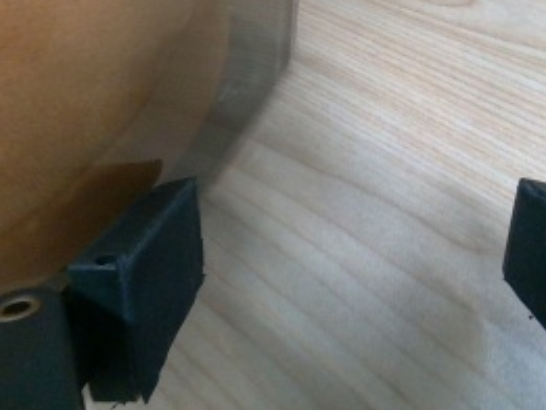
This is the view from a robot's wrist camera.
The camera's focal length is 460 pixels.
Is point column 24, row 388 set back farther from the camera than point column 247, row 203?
No
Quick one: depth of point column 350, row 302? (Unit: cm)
11.5 centimeters
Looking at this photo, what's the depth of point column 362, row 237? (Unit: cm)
12.3 centimeters
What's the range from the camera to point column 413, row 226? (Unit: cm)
12.3 centimeters
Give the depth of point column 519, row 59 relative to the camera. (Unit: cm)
15.0 centimeters
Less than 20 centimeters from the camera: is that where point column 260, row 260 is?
Yes
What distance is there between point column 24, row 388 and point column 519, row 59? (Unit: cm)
16.5 centimeters
